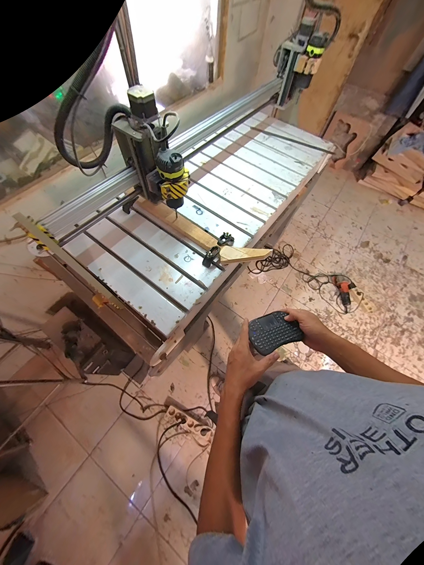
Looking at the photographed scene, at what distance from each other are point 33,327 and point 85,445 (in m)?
0.739

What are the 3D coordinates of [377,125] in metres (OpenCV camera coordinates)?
(1.628, -1.545, 1.839)

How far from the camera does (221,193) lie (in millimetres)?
874

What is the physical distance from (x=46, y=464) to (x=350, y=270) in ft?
8.047

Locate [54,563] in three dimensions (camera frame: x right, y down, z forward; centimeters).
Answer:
(-71.3, 127.2, 84.8)

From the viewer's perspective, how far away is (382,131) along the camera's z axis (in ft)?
6.178

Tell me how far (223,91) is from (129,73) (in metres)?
0.823

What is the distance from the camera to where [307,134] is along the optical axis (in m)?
1.122

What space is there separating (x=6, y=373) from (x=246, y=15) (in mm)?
2491

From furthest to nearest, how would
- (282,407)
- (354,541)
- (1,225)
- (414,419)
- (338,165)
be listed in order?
(338,165), (1,225), (282,407), (414,419), (354,541)

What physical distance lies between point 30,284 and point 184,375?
39.82 inches

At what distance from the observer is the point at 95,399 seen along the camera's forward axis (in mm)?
1138

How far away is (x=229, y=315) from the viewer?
4.737 ft

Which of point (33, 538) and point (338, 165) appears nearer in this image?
point (33, 538)

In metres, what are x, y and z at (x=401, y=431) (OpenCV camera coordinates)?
(0.190, 0.150, 0.188)

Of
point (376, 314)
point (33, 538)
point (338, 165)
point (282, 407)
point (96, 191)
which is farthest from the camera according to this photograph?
point (338, 165)

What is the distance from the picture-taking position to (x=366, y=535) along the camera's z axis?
13.1 cm

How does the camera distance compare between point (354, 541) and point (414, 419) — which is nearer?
point (354, 541)

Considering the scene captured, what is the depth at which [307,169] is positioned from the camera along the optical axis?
0.984 metres

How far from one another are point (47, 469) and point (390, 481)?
1581mm

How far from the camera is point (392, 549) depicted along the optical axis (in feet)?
0.388

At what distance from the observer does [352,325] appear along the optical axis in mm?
1437
